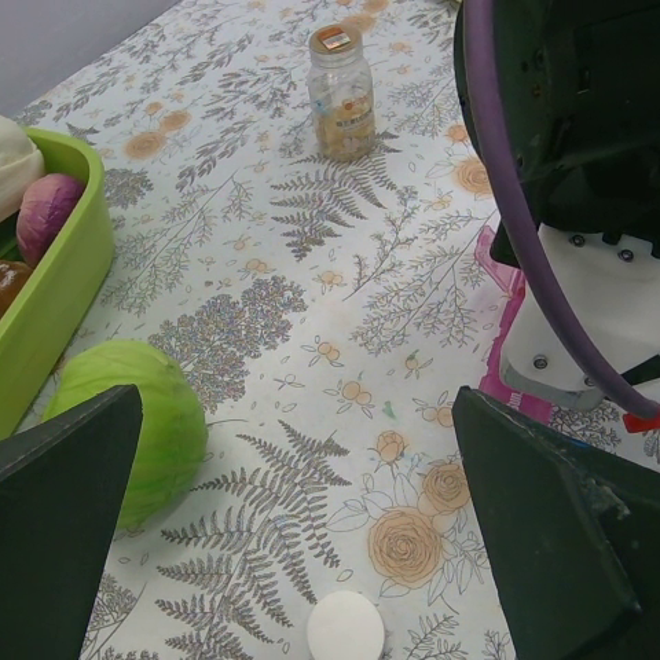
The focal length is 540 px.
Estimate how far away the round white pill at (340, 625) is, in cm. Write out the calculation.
Real size ≈ 3.8 cm
Edge pixels: (308, 625), (382, 625)
Size in the image = 382 - 308 = 74 px
Distance = focal length * real size / size in the image = 540 * 3.8 / 74 = 27.7 cm
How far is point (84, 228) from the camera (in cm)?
36.6
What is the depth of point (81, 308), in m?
0.397
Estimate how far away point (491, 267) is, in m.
0.376
